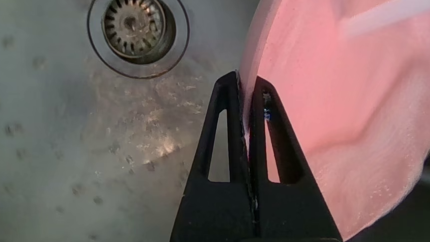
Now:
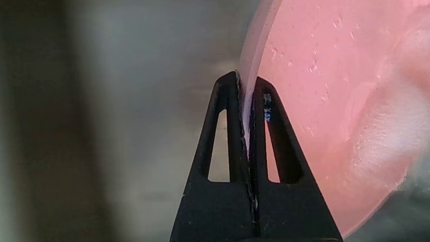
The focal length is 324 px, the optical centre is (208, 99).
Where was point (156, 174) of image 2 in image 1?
[26, 202]
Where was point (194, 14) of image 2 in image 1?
[38, 17]
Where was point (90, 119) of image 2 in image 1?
out of view
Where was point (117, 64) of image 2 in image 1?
out of view
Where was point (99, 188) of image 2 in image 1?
out of view
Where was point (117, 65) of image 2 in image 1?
out of view
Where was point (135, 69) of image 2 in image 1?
out of view
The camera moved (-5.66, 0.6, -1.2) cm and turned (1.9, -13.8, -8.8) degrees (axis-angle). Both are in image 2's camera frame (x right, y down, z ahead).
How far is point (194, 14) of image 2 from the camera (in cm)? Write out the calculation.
In image 1: (38, 17)
Lens distortion: small
Without the rotation = (38, 17) rotated by (-1.9, 13.8, 8.8) degrees = (141, 18)
Parallax in x = 141 - 194 = -53 px
Pixels from centre = 141 - 208 = -67 px
Depth = (focal length * move right - pixels from centre * move ahead) / parallax = (324 * (-5.66) - (-67) * (-1.2)) / (-53) = (-1833.84 - 80.4) / (-53) = -1914.24 / (-53) = 36.1 cm
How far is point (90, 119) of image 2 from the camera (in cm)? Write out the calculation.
In image 1: out of view, so can't triangulate
Depth by eye ≈ 32.8 cm
